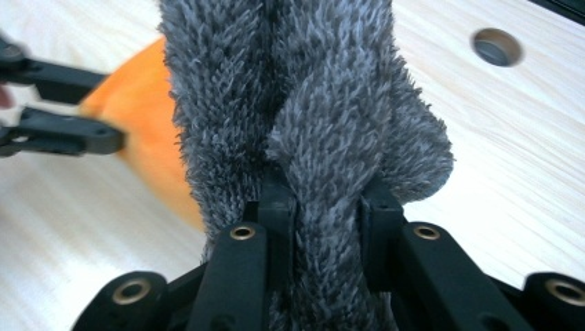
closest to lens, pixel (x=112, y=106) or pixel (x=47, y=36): pixel (x=112, y=106)
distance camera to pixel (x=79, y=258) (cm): 20.4
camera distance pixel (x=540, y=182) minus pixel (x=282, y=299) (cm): 16.1
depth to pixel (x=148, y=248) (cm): 20.9
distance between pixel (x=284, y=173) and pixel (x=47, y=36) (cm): 32.3
